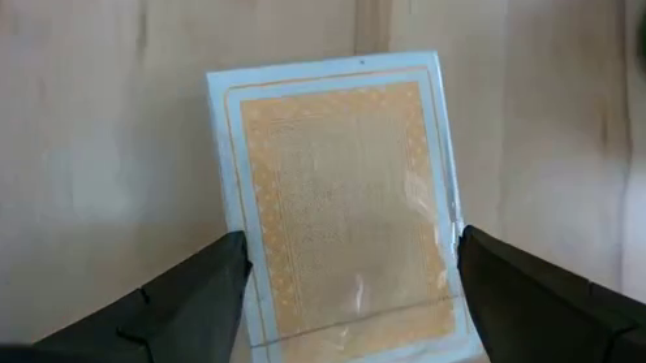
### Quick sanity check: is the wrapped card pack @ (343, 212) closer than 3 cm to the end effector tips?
Yes

